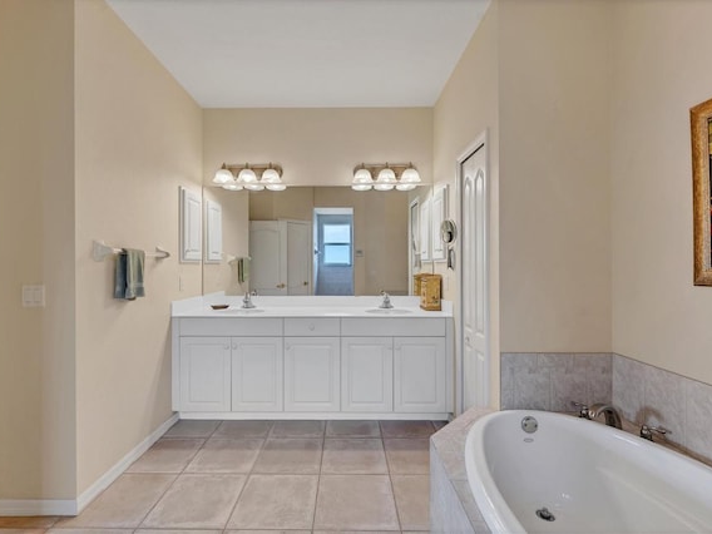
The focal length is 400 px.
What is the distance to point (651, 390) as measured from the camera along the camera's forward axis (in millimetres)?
1817

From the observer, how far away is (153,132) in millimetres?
2715

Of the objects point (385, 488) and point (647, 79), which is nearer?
point (647, 79)

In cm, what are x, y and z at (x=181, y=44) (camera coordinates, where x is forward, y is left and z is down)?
(259, 115, -146)

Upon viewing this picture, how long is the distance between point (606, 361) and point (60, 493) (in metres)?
2.82

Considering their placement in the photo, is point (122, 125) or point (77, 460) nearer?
point (77, 460)

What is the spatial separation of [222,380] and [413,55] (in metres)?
2.73

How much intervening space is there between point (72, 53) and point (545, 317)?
2.73 metres

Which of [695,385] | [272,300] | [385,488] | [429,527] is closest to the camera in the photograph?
[695,385]

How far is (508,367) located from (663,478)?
727 mm

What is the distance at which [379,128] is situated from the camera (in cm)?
363

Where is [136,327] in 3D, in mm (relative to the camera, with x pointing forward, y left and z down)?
(2484, 1385, 382)

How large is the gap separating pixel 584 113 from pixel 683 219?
758mm

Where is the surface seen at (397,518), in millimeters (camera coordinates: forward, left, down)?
(1969, -203, 1228)

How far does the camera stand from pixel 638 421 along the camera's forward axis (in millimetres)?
1890

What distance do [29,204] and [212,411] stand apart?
1897 millimetres

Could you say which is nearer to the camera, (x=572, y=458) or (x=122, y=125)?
(x=572, y=458)

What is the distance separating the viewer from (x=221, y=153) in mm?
3589

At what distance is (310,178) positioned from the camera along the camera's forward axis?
3.65 m

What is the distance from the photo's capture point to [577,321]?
2.09 m

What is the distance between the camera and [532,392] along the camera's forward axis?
2068 millimetres

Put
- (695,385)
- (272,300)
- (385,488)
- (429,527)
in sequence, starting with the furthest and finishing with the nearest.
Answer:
(272,300)
(385,488)
(429,527)
(695,385)

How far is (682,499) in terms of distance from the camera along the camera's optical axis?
139 centimetres
